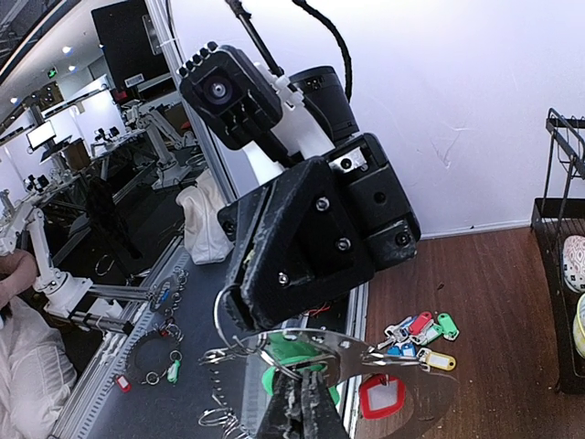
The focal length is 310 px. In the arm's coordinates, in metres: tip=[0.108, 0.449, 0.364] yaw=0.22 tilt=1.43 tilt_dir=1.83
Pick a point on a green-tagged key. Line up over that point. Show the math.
Green-tagged key: at (450, 328)
Where the gripper would land: below the image
Error right in the image ≈ 0.163 m
Error up in the image ≈ 0.226 m
Image right, in the arm's axes = (cos(yaw), sin(yaw)) = (cos(0.22), sin(0.22)) = (0.976, 0.218)
Image up, in the arm's axes = (-sin(yaw), cos(yaw)) = (-0.218, 0.976)
Move = error right · image right + error up · image up = 0.163 · (0.976, 0.218) + 0.226 · (-0.218, 0.976) = (0.110, 0.256) m
Target = tip + move = (0.108, 0.449) + (0.110, 0.256) = (0.218, 0.705) m
Distance to move = √(0.110² + 0.256²) = 0.279 m
Already lined up (within 0.02 m)? 0.279 ≥ 0.02, so no
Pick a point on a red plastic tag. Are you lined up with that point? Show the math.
Red plastic tag: at (423, 320)
Where the gripper would land: below the image
Error right in the image ≈ 0.124 m
Error up in the image ≈ 0.253 m
Image right, in the arm's axes = (cos(yaw), sin(yaw)) = (cos(0.22), sin(0.22)) = (0.976, 0.218)
Image up, in the arm's axes = (-sin(yaw), cos(yaw)) = (-0.218, 0.976)
Move = error right · image right + error up · image up = 0.124 · (0.976, 0.218) + 0.253 · (-0.218, 0.976) = (0.066, 0.274) m
Target = tip + move = (0.108, 0.449) + (0.066, 0.274) = (0.174, 0.723) m
Distance to move = √(0.066² + 0.274²) = 0.282 m
Lined up (within 0.02 m)? 0.282 ≥ 0.02, so no
